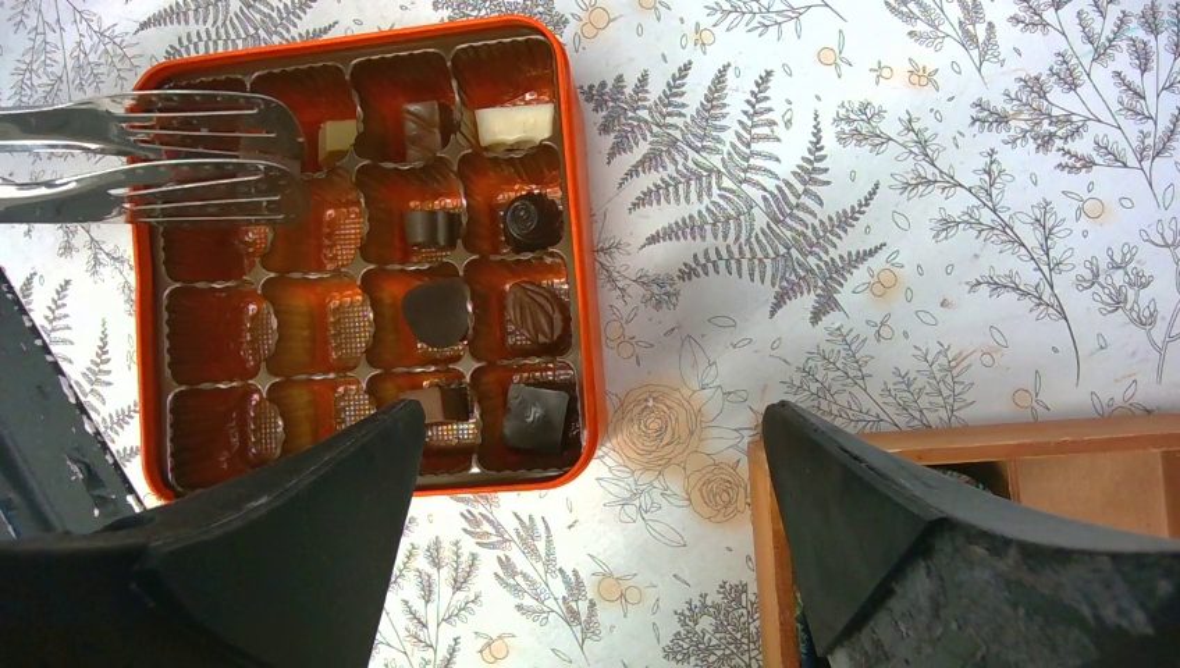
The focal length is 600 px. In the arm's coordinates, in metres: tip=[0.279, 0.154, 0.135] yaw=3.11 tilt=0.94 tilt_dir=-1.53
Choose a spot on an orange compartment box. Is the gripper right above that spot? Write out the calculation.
Orange compartment box: at (411, 298)
Where the gripper would land: (622, 397)
Error right in the picture ≈ -0.091 m
Error up in the picture ≈ 0.044 m
Picture right, in the arm's axes = (cos(yaw), sin(yaw)) = (cos(3.11), sin(3.11)) = (-1.000, 0.032)
Picture up, in the arm's axes = (-sin(yaw), cos(yaw)) = (-0.032, -1.000)
Move = error right × picture right + error up × picture up = -0.091 × (-1.000, 0.032) + 0.044 × (-0.032, -1.000) = (0.090, -0.047) m
Goal = tip + move = (0.279, 0.154) + (0.090, -0.047) = (0.369, 0.107) m
Length of the move = √(0.090² + (-0.047)²) = 0.102 m
Lined up (within 0.02 m)? 0.102 ≥ 0.02, so no
